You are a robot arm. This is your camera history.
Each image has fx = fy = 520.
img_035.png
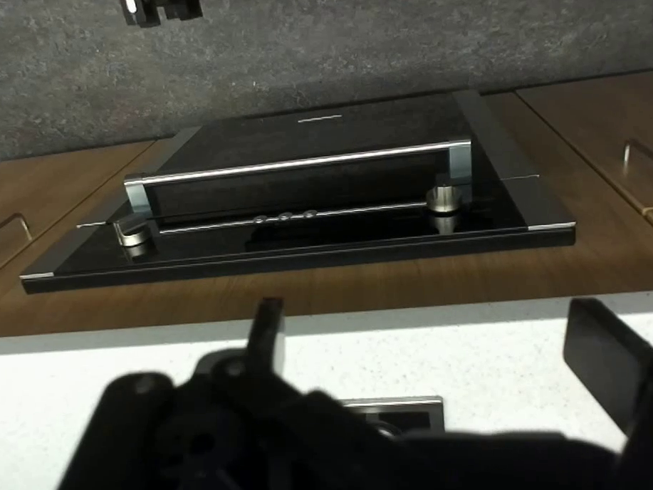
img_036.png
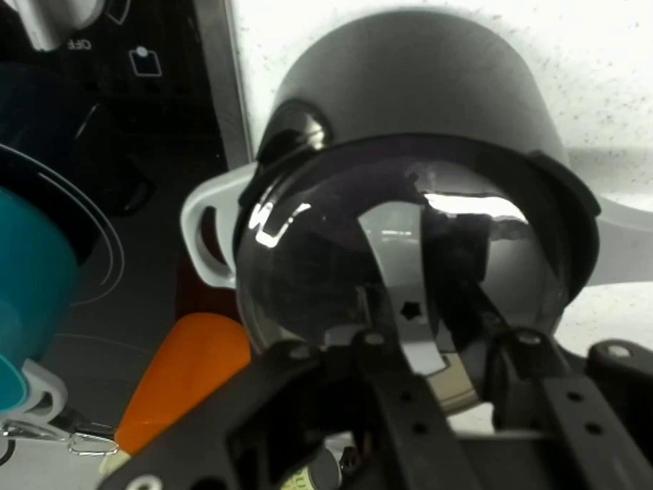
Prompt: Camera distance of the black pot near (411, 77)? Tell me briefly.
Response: I'd say 15.4 cm.

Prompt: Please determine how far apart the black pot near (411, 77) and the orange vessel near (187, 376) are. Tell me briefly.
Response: Somewhere around 21.8 cm.

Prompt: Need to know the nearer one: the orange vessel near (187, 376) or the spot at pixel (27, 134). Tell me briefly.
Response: Going with the spot at pixel (27, 134).

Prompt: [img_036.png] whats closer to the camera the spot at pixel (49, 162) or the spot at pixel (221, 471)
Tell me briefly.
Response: The spot at pixel (221, 471) is closer.

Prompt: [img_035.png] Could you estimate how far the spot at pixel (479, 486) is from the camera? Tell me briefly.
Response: The camera is 8.2 cm from the spot at pixel (479, 486).

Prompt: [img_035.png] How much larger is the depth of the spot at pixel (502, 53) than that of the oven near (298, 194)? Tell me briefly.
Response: About 43.2 cm.

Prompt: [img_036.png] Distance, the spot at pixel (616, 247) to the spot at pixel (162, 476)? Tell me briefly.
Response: It comes to 14.4 cm.

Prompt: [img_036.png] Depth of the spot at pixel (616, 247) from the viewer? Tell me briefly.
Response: Depth: 16.2 cm.

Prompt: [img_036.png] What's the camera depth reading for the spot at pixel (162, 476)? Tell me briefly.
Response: Maybe 8.4 cm.

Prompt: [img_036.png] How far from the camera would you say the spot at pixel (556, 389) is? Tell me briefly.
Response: About 9.9 cm.

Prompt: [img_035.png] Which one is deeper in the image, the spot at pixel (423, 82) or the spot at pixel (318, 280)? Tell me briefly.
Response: It would be the spot at pixel (423, 82).

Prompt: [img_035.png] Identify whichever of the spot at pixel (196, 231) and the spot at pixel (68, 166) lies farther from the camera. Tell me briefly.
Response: The spot at pixel (68, 166) sits farther back.

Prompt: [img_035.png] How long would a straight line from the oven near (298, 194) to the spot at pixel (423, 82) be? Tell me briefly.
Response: approx 61.3 cm

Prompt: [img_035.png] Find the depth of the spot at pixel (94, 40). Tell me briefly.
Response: Looks like 121.9 cm.

